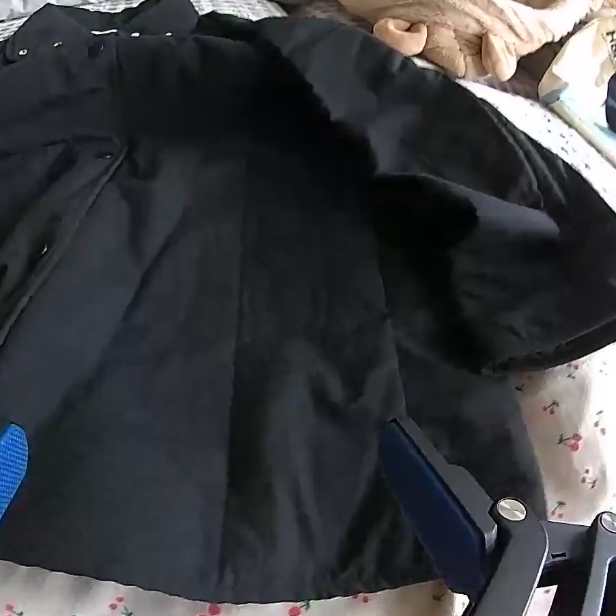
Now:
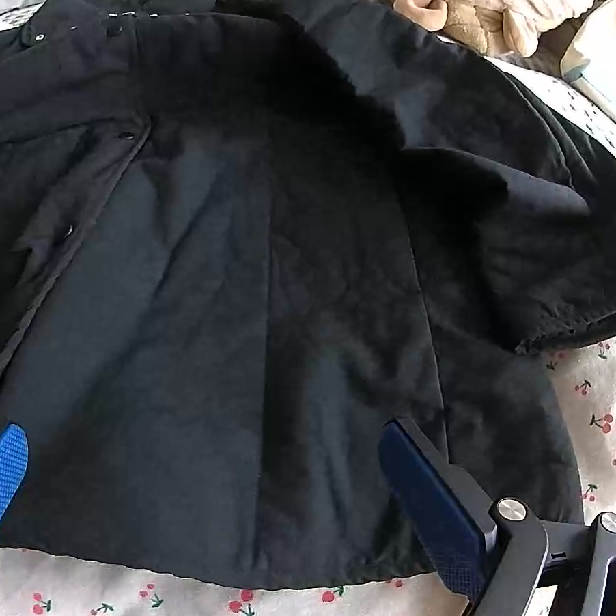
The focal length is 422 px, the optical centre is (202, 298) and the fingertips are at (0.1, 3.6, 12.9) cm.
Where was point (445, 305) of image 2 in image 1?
[413, 330]
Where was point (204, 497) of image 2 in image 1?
[173, 513]
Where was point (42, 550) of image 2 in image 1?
[15, 561]
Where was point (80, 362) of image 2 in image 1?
[52, 380]
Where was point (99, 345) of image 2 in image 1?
[70, 364]
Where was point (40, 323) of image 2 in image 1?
[13, 341]
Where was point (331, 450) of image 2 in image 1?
[297, 470]
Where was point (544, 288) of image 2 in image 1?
[514, 311]
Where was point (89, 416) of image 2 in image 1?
[60, 433]
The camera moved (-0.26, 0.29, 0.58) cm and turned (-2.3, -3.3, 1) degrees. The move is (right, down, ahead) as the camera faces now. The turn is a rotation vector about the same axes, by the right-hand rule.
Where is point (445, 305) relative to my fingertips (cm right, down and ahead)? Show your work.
In image 1: (413, 330)
Lens distortion: too large to triangulate
Depth ≈ 22.2 cm
Right of the camera ≈ 14.5 cm
Down from the camera ≈ 0.4 cm
From the fingertips = (right, down, depth) - fingertips = (14.5, 0.4, 22.2) - (0.1, 3.6, 12.9) = (14.4, -3.2, 9.3) cm
Between the fingers? no
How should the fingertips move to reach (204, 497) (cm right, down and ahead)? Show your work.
In image 1: (173, 513)
Lens distortion: too large to triangulate
Depth ≈ 16.6 cm
Right of the camera ≈ 0.1 cm
Down from the camera ≈ 8.5 cm
From the fingertips = (right, down, depth) - fingertips = (0.1, 8.5, 16.6) - (0.1, 3.6, 12.9) = (0.0, 4.9, 3.7) cm
Between the fingers? no
